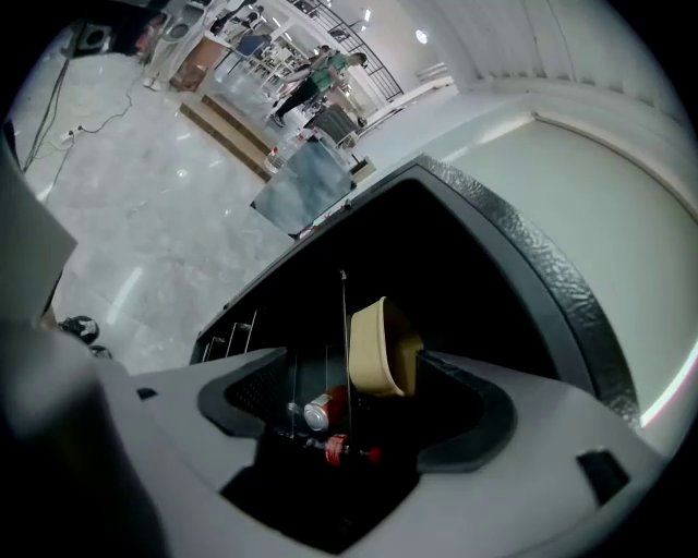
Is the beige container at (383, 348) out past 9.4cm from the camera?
Yep
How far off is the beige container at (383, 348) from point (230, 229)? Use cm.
133cm
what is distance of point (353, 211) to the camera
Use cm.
19cm
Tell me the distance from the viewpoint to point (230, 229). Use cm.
105cm
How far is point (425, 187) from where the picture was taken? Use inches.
5in
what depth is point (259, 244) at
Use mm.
1221mm
